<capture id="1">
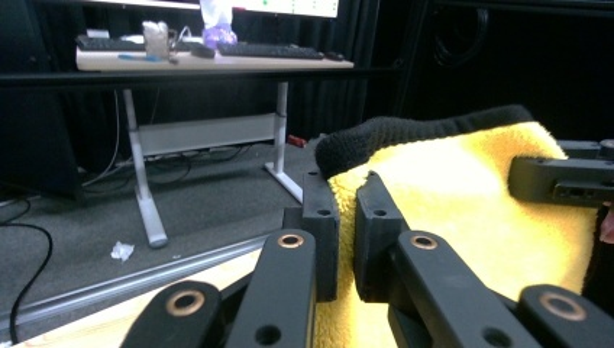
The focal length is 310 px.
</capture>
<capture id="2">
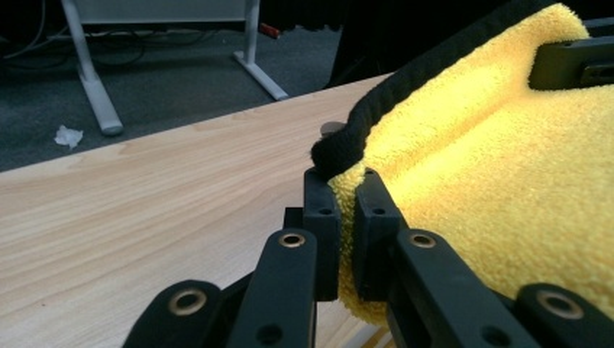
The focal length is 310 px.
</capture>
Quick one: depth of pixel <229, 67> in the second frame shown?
65.9in
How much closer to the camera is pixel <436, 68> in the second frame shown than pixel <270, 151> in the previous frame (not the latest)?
80.9in
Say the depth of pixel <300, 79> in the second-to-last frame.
43.6in
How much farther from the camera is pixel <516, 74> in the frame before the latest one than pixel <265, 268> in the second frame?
41.6in
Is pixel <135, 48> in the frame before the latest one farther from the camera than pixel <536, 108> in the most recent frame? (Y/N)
Y
